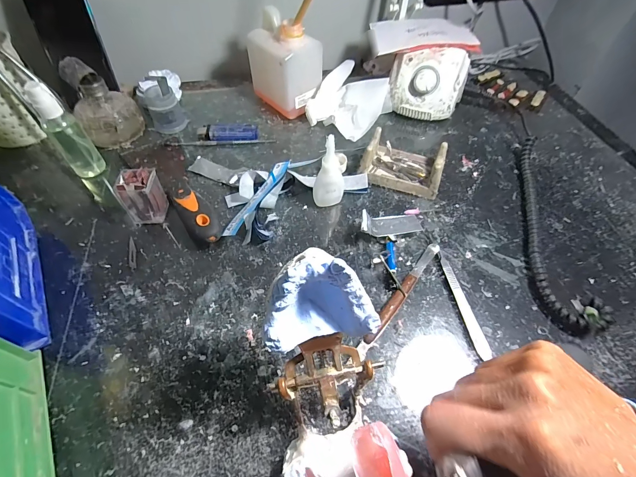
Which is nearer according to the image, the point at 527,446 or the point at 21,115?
the point at 527,446

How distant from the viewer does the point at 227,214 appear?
1.197ft

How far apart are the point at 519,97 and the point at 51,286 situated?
2.214ft

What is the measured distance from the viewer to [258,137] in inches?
17.59

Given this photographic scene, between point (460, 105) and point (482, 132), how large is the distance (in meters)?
0.070

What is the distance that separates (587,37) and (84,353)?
81.9cm

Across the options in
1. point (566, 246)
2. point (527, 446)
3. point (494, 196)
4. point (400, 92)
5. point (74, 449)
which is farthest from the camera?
point (400, 92)

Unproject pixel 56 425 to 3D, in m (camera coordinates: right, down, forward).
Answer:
(-0.196, 0.141, 0.238)

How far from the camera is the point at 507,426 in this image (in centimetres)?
12.5

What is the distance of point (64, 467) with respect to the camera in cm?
22.5

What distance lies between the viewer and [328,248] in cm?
33.9

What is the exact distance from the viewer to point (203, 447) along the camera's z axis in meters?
0.235

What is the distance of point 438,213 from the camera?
37.1 centimetres

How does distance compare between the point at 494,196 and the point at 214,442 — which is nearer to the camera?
the point at 214,442

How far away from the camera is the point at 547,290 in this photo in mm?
301

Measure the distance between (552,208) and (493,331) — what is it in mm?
191

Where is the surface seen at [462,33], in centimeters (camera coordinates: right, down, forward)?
(20.4, -29.0, 45.0)

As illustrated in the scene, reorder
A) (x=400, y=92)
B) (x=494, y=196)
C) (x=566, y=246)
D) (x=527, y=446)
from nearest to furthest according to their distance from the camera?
(x=527, y=446)
(x=566, y=246)
(x=494, y=196)
(x=400, y=92)

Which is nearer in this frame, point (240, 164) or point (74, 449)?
point (74, 449)

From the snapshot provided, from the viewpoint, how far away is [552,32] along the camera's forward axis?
0.584 m

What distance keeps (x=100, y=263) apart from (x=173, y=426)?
0.596 ft

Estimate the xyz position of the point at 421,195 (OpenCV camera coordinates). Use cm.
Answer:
(12.5, -5.2, 38.3)

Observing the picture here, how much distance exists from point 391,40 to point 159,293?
0.449m
